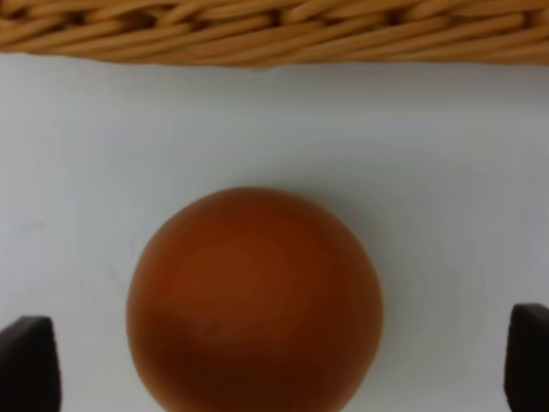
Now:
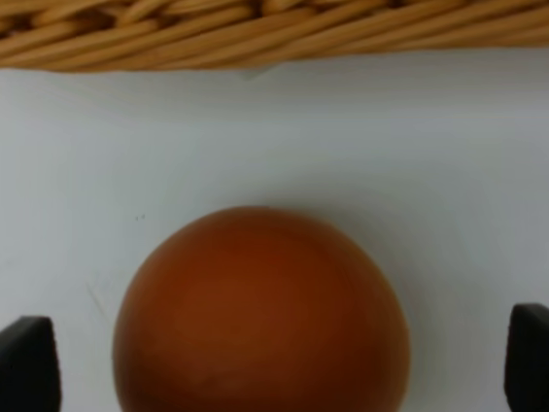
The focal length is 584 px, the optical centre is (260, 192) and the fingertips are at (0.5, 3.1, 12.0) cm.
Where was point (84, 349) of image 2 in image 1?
[97, 309]
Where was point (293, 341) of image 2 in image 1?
[280, 298]
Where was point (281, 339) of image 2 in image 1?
[269, 296]
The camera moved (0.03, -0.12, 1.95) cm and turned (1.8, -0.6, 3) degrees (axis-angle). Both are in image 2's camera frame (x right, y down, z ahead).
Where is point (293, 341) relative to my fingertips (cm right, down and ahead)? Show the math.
Match in image 1: (280, 298)
Lens distortion: small
With the camera's turn undone = (280, 298) rotated by (-1.8, 0.6, -3) degrees = (292, 316)
Parallax in y = 316 - 341 = -25 px
Pixels from centre = 316 - 192 = 124 px
Depth = (focal length × move down - pixels from centre × move ahead) / parallax = (584 × (-0.12) - 124 × 1.95) / (-25) = (-70.08 - 241.8) / (-25) = -311.88 / (-25) = 12.5 cm
Right of the camera = (x - centre x) × depth / focal length = (293 - 260) × 12.5 / 584 = 0.7 cm
Down from the camera = (y - centre y) × depth / focal length = (341 - 192) × 12.5 / 584 = 3.2 cm
From the fingertips = (right, down, depth) - fingertips = (0.7, 3.2, 12.5) - (0.5, 3.1, 12.0) = (0.2, 0.1, 0.5) cm
Between the fingers? yes
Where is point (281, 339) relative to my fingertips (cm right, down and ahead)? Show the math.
Match in image 1: (269, 296)
Lens distortion: small
With the camera's turn undone = (269, 296) rotated by (-1.8, 0.6, -3) degrees = (281, 314)
Parallax in y = 314 - 339 = -25 px
Pixels from centre = 314 - 192 = 122 px
Depth = (focal length × move down - pixels from centre × move ahead) / parallax = (584 × (-0.12) - 122 × 1.95) / (-25) = (-70.08 - 237.9) / (-25) = -307.98 / (-25) = 12.3 cm
Right of the camera = (x - centre x) × depth / focal length = (281 - 260) × 12.3 / 584 = 0.4 cm
Down from the camera = (y - centre y) × depth / focal length = (339 - 192) × 12.3 / 584 = 3.1 cm
From the fingertips = (right, down, depth) - fingertips = (0.4, 3.1, 12.3) - (0.5, 3.1, 12.0) = (-0.1, 0.0, 0.3) cm
Between the fingers? yes
